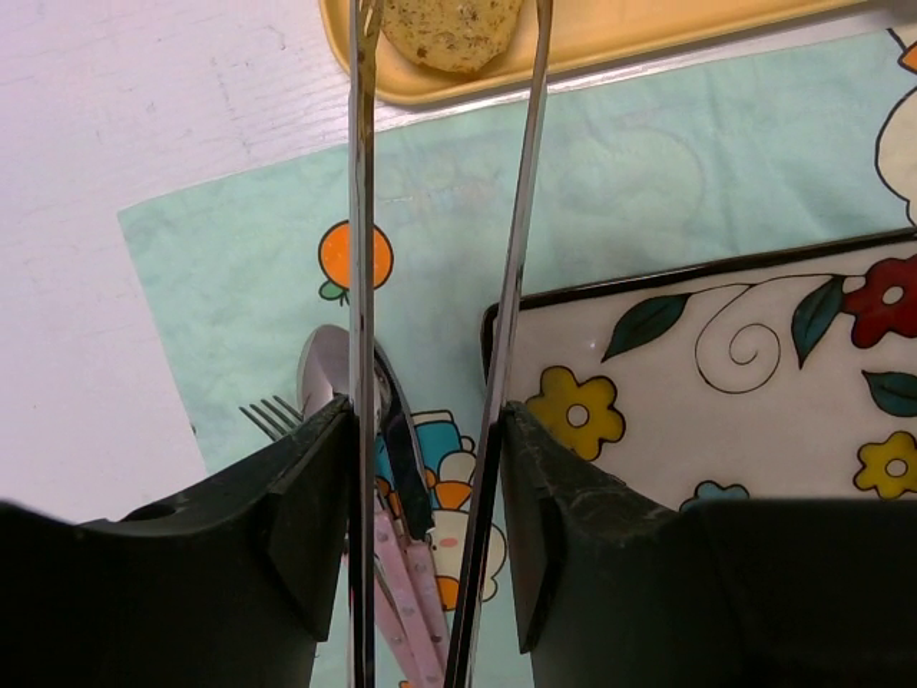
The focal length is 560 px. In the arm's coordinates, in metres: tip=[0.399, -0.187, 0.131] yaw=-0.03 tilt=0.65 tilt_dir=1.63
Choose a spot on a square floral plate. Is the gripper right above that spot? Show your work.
Square floral plate: at (755, 376)
Spot straight below the gripper: (456, 326)
Error right in the image ≈ 0.134 m
Error up in the image ≈ -0.018 m
Image right, in the arm's axes = (cos(yaw), sin(yaw)) = (cos(-0.03), sin(-0.03)) = (1.000, -0.030)
Image up, in the arm's axes = (-sin(yaw), cos(yaw)) = (0.030, 1.000)
Move = error right · image right + error up · image up = 0.134 · (1.000, -0.030) + (-0.018) · (0.030, 1.000) = (0.133, -0.022) m
New position = tip + move = (0.399, -0.187) + (0.133, -0.022) = (0.532, -0.209) m
Distance to move = √(0.133² + (-0.022)²) = 0.135 m
Lined up (within 0.02 m)? 0.135 ≥ 0.02, so no
